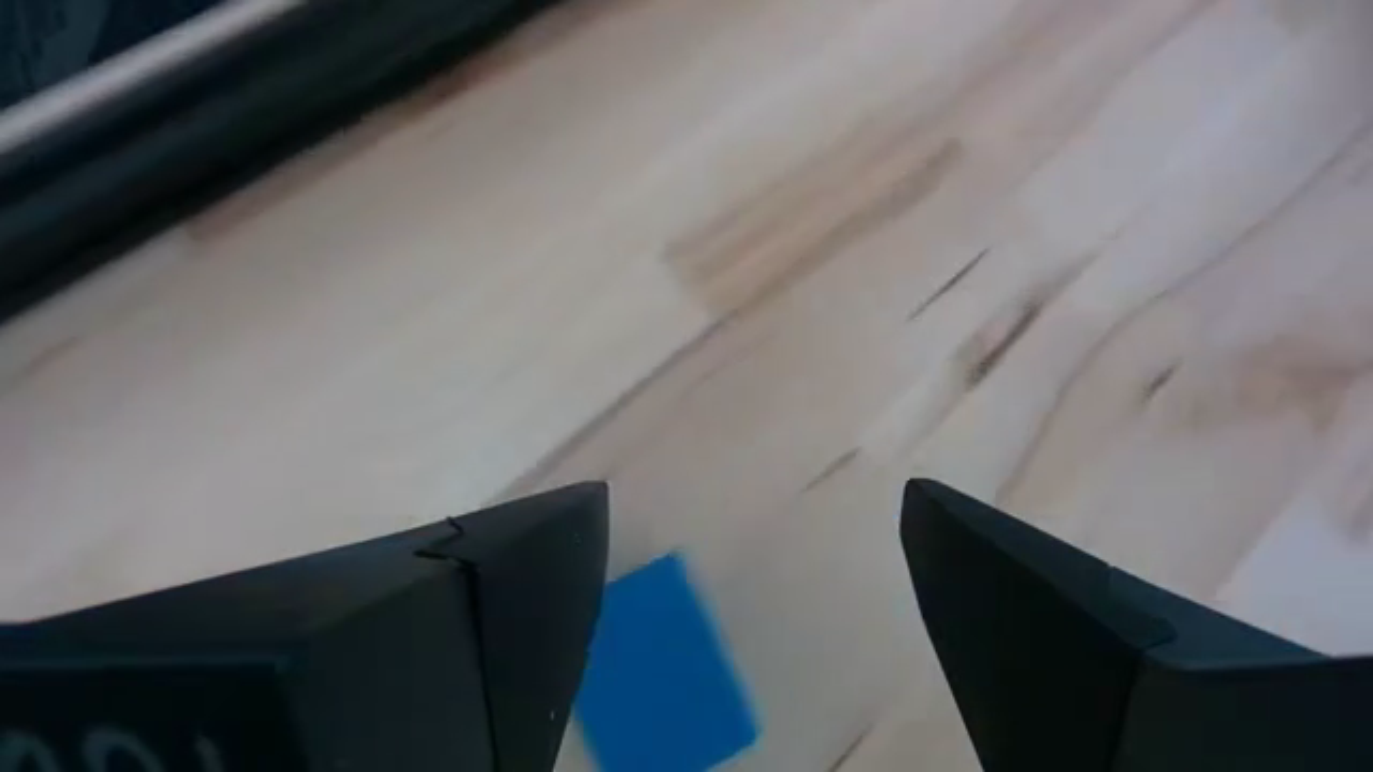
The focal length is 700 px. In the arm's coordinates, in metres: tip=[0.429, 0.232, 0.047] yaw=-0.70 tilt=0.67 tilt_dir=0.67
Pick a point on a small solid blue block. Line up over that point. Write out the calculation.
Small solid blue block: at (666, 717)
Spot straight below the gripper: (707, 543)
Gap right in the image ≈ -0.011 m
Gap up in the image ≈ -0.033 m
Image right, in the arm's axes = (cos(yaw), sin(yaw)) = (cos(-0.70), sin(-0.70)) = (0.765, -0.644)
Image up, in the arm's axes = (-sin(yaw), cos(yaw)) = (0.644, 0.765)
Move = gap right × image right + gap up × image up = -0.011 × (0.765, -0.644) + (-0.033) × (0.644, 0.765) = (-0.030, -0.018) m
Target = tip + move = (0.429, 0.232) + (-0.030, -0.018) = (0.399, 0.214) m
Distance to move = √((-0.030)² + (-0.018)²) = 0.035 m
Lined up to begin with (within 0.02 m)? 0.035 ≥ 0.02, so no
